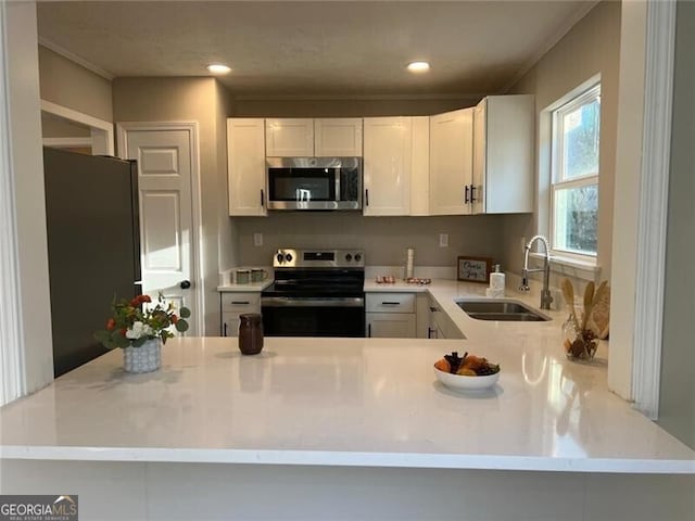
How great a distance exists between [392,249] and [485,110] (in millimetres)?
1438

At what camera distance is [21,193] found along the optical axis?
48.7 inches

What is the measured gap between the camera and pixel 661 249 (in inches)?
44.0

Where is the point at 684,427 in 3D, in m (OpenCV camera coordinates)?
(0.77, 0.38, 1.08)

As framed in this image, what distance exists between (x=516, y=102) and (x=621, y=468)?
8.81ft

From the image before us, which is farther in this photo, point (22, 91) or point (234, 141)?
point (234, 141)

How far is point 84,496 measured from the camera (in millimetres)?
1256

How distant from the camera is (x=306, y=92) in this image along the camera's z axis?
3.88m

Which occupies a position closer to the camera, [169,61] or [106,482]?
[106,482]

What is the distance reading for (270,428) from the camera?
1059 mm

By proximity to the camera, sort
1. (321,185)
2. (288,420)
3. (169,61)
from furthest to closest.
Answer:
(321,185), (169,61), (288,420)

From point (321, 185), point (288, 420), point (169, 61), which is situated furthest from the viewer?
point (321, 185)

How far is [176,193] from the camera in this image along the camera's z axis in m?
3.55

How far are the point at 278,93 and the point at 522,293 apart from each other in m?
2.48

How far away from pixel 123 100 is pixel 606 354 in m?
3.53

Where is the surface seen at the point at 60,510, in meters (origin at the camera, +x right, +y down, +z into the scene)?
(-0.75, 0.66, 1.24)

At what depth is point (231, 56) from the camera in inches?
120

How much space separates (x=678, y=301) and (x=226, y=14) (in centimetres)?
235

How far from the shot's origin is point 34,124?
50.9 inches

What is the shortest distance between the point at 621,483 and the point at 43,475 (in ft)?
4.91

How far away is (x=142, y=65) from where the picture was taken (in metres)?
3.22

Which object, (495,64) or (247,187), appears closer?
(495,64)

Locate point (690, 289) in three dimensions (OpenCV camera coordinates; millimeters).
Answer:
(773, 65, 1066)
